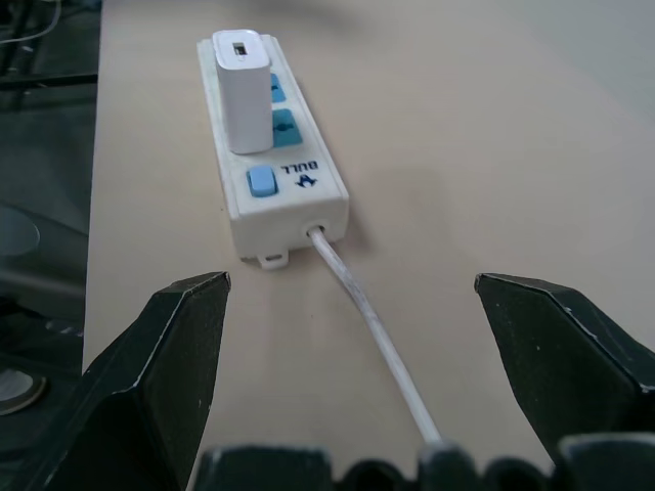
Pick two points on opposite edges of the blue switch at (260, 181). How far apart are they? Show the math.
True span ≈ 1.2 cm
Edges: (248, 184), (274, 178)
Span in pixels = √((274 − 248)² + (184 − 178)²) = 27 px
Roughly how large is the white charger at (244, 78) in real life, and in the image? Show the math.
True span ≈ 5.6 cm
Edges: (238, 29), (255, 151)
Span in pixels = √((255 − 238)² + (151 − 29)²) = 123 px
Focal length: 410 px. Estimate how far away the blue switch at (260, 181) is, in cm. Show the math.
Depth = focal length × true span ÷ span in pixels = 410 × 1.2 ÷ 27 = 18.2 cm
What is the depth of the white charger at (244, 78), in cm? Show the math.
Depth = focal length × true span ÷ span in pixels = 410 × 5.6 ÷ 123 = 18.7 cm
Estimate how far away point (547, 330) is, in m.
0.074
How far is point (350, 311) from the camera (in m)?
0.192
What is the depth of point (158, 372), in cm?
6.1
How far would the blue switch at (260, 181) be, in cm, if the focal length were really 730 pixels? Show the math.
Depth = focal length × true span ÷ span in pixels = 730 × 1.2 ÷ 27 = 32.4 cm
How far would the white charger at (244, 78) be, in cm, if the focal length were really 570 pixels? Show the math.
Depth = focal length × true span ÷ span in pixels = 570 × 5.6 ÷ 123 = 26.0 cm
